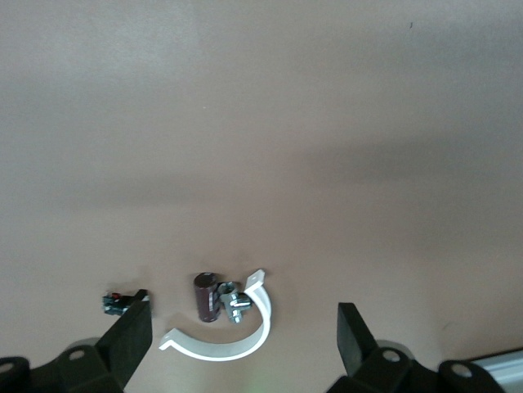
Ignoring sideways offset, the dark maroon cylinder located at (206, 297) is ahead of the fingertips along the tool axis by 22.7 cm.
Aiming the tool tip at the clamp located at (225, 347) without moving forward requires 4.7 cm left and 18.2 cm down.
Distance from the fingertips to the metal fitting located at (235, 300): 25.8 cm.
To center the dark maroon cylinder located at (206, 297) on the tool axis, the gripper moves 6.3 cm left and 8.0 cm down.
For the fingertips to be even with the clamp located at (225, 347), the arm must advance 28.8 cm.
